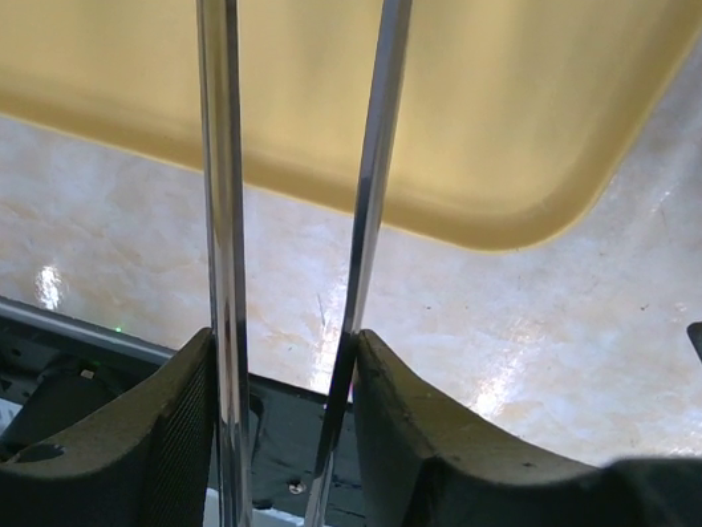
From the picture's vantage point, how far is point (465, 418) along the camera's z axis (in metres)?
0.09

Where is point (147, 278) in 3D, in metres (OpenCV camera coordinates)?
(-0.102, 0.007, 0.277)

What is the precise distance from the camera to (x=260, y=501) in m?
0.37

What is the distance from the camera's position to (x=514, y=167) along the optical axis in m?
0.21

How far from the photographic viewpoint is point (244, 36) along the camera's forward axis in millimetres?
195

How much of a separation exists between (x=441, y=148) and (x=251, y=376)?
0.17 metres

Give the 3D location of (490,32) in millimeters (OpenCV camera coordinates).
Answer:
(43, -72, 184)

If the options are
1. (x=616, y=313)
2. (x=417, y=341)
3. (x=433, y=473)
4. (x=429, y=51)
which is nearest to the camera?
(x=433, y=473)

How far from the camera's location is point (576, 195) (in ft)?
0.68

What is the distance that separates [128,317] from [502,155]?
0.675ft

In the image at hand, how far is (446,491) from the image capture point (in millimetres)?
62

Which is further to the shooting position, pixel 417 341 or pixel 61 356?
pixel 61 356

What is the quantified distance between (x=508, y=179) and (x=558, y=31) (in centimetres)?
5.2

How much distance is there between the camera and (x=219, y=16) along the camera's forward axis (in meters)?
0.12

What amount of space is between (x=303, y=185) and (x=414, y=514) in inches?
6.36

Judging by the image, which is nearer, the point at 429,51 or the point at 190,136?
the point at 429,51

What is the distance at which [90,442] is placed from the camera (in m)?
0.07

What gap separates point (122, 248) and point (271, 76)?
4.73 inches

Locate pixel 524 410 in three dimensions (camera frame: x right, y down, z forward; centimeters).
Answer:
(8.3, 7.1, 28.6)

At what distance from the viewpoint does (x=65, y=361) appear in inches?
12.12

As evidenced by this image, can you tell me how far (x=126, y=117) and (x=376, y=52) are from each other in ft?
0.34

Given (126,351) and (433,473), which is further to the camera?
(126,351)

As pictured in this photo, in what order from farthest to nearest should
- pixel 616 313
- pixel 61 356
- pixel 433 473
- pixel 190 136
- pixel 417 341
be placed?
1. pixel 61 356
2. pixel 417 341
3. pixel 616 313
4. pixel 190 136
5. pixel 433 473
